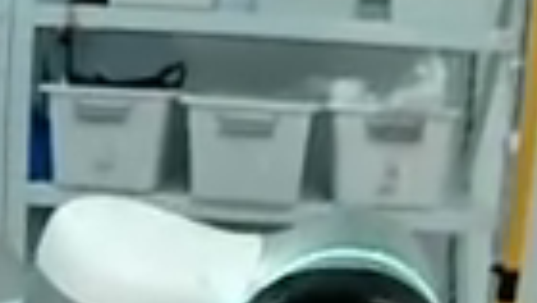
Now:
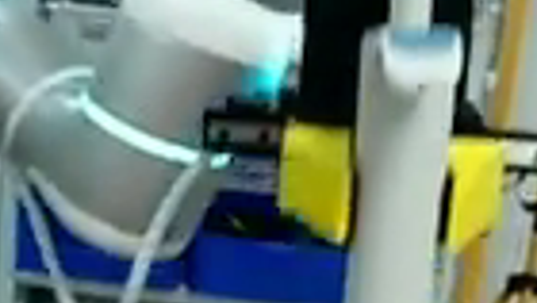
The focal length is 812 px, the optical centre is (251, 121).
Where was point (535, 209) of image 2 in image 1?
out of view
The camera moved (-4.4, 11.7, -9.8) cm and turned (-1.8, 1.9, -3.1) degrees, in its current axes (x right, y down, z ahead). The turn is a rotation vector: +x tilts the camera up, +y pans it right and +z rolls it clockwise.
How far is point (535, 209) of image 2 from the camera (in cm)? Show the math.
Match in image 1: out of view, so can't triangulate
Depth by eye ≈ 205.7 cm
